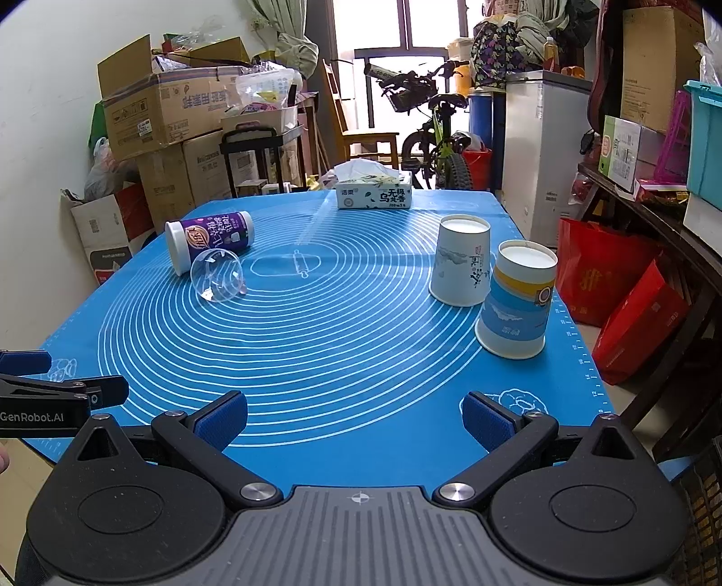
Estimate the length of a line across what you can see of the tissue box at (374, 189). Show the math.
Real span ≈ 13.7 cm
Endpoints: (335, 190), (411, 189)
Apparent span = sqrt((411 - 335)^2 + (190 - 189)^2) = 76 px
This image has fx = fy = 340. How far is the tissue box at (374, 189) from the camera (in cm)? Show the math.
Depth = focal length * real span / apparent span = 340 * 13.7 / 76 = 61.3 cm
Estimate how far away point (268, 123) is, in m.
0.860
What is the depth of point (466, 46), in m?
1.859
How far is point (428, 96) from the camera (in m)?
1.361
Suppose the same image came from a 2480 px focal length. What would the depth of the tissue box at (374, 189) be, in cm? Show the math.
Depth = focal length * real span / apparent span = 2480 * 13.7 / 76 = 447.1 cm
